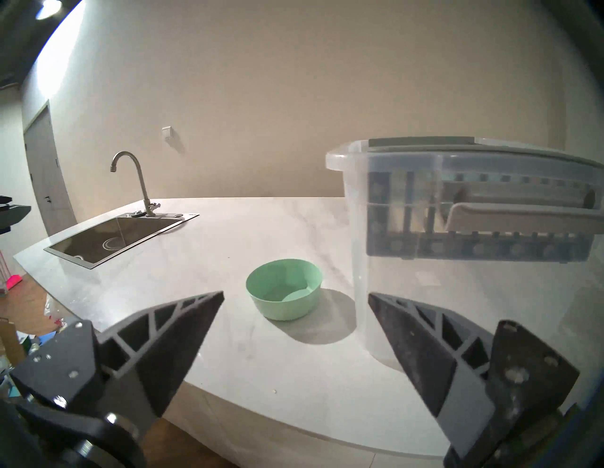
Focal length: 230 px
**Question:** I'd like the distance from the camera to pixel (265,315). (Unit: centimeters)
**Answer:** About 33.0cm.

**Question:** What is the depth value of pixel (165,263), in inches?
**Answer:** About 21.0in.

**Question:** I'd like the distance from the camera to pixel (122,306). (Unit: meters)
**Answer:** About 0.384m.

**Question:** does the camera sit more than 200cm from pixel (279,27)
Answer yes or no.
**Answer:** No.

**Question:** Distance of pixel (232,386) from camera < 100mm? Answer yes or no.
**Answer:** No.

